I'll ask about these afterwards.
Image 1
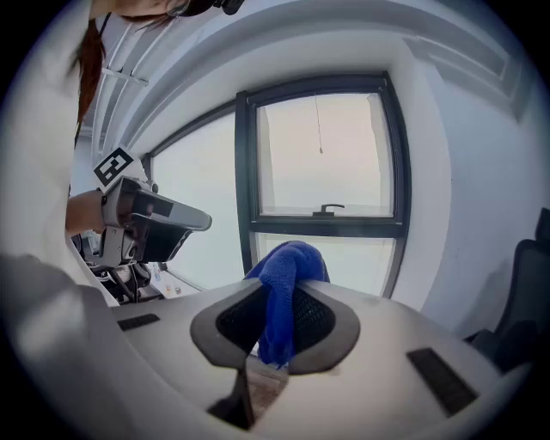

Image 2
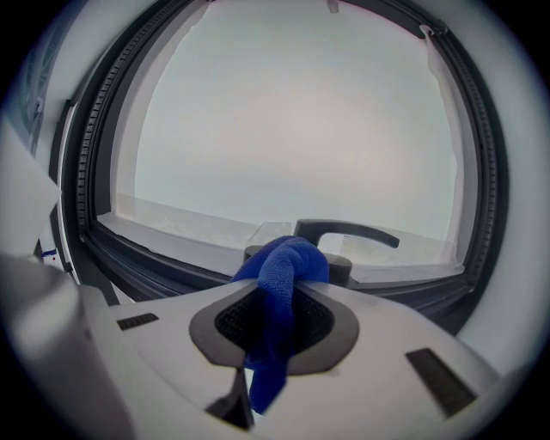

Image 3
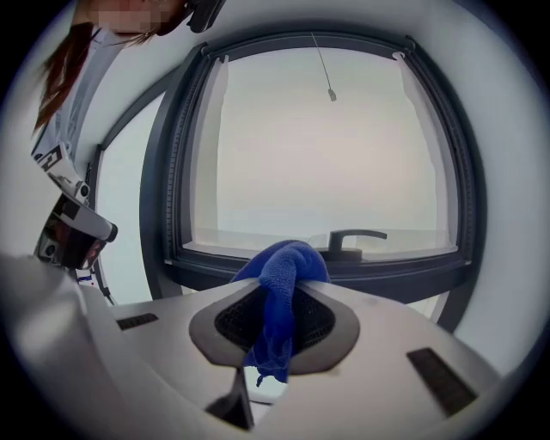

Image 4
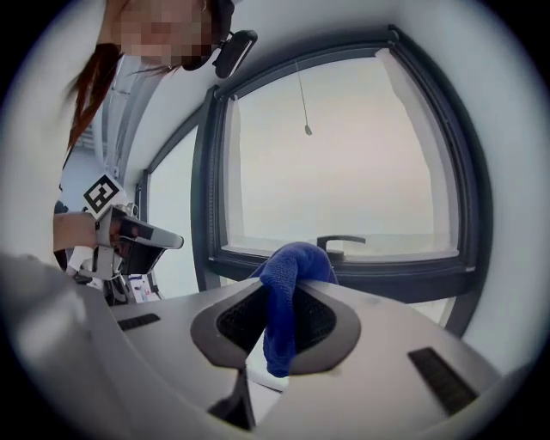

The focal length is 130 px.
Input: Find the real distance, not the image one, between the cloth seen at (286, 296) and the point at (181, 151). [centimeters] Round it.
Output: 116 cm
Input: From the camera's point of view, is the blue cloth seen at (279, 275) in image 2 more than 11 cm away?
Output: no
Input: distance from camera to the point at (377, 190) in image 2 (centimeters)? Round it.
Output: 14 cm
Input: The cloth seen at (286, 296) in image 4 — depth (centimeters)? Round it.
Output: 8 cm
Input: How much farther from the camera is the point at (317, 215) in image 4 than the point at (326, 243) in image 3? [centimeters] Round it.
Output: 9 cm
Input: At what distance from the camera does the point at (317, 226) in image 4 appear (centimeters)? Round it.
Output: 37 cm
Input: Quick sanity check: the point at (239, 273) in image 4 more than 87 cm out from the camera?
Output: no
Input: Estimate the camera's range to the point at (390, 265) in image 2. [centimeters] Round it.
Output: 16 cm
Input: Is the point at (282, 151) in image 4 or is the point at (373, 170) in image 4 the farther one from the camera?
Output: the point at (282, 151) in image 4
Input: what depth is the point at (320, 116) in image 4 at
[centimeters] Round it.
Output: 35 cm
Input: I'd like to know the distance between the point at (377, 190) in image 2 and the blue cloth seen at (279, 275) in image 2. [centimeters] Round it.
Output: 16 cm
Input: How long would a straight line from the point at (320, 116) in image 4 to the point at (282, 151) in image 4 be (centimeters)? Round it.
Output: 17 cm
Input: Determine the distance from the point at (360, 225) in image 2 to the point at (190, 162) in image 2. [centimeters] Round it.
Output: 22 cm
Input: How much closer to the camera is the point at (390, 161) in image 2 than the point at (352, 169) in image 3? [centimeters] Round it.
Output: 13 cm
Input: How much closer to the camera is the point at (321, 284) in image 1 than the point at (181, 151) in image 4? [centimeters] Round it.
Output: 71 cm
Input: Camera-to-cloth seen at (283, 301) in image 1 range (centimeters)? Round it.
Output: 8 cm
